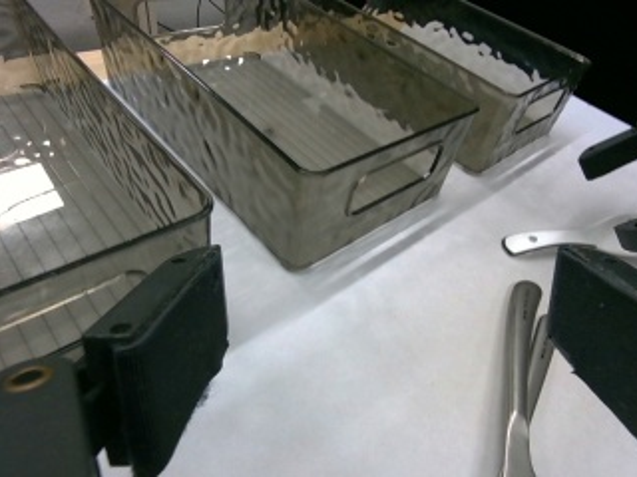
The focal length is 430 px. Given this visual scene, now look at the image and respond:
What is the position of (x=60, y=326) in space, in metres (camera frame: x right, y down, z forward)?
(-0.122, 0.042, 0.215)

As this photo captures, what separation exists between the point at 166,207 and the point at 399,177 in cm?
18.2

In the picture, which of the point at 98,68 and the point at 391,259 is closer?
the point at 391,259

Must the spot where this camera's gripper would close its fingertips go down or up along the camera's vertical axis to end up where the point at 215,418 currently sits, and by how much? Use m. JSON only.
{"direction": "down", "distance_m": 0.074}

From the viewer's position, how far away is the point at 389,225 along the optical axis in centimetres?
30.2

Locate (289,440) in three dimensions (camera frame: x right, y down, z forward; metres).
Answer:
(-0.013, 0.091, 0.195)

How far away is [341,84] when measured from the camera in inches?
14.84

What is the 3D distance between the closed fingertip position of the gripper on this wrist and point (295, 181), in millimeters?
112

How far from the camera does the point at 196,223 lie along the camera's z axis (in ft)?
0.58

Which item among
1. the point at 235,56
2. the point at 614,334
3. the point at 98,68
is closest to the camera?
the point at 614,334

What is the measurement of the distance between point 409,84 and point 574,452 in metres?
0.26

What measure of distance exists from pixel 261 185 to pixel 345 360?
0.345 feet

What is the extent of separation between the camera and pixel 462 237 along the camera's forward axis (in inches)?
11.99

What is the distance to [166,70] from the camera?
0.28 metres

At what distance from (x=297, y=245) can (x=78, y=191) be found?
14.5 cm

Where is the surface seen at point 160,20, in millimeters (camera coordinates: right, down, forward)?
(-133, -185, 376)

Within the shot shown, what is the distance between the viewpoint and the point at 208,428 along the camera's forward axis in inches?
7.67

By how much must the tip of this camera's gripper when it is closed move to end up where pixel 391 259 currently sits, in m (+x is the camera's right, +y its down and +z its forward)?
(0.029, 0.006, 0.169)

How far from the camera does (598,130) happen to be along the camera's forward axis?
0.46m

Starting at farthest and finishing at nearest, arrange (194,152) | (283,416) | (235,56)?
(235,56)
(194,152)
(283,416)

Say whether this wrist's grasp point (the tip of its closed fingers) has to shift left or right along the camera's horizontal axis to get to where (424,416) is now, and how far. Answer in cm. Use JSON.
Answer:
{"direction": "right", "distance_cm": 3.4}

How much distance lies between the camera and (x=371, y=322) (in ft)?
0.80

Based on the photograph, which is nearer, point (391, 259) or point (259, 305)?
point (259, 305)

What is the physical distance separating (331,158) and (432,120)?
0.08 meters

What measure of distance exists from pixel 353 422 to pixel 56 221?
0.20 m

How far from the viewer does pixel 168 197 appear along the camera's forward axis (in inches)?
8.75

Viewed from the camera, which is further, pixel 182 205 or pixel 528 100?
pixel 528 100
